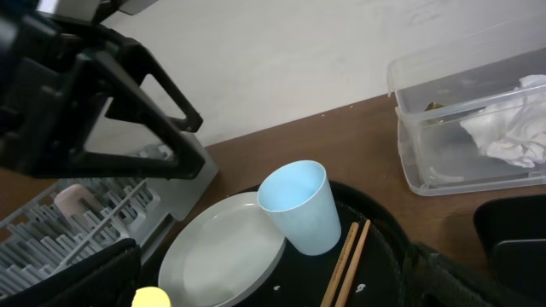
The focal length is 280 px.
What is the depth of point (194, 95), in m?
0.694
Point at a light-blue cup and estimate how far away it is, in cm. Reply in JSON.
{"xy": [311, 205], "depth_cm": 25.8}
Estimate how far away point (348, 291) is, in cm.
25.1
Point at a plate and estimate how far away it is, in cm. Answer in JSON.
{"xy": [224, 252], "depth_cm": 37.3}
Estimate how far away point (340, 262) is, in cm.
27.7
